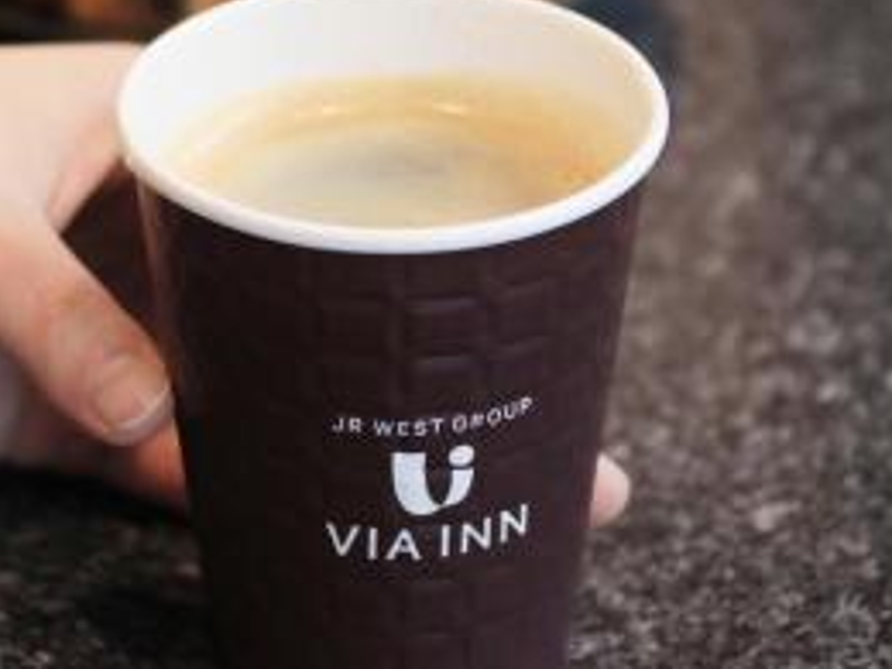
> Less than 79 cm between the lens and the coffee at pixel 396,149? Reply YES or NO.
YES
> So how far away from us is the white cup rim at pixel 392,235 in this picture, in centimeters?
around 42.4 cm
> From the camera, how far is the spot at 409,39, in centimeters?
around 48.0 cm
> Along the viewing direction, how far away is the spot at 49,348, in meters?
around 0.482 m
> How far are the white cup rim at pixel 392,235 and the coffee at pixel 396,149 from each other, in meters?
around 0.051 m
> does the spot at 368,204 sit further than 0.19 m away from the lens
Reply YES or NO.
YES
